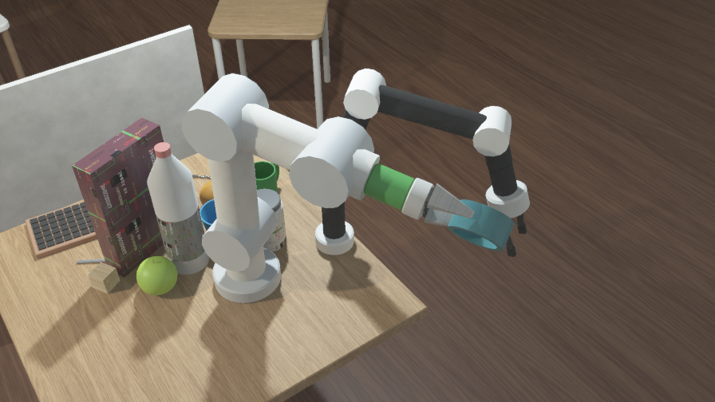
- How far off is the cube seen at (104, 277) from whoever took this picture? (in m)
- 1.52 m.
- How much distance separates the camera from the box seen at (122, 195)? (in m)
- 1.48 m.
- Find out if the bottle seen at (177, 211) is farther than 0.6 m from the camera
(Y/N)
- Y.
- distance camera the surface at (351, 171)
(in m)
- 1.20 m.
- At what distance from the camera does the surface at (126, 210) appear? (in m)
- 1.50 m.
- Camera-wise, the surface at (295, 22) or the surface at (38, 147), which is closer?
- The surface at (38, 147).
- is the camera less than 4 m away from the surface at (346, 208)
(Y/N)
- Y.
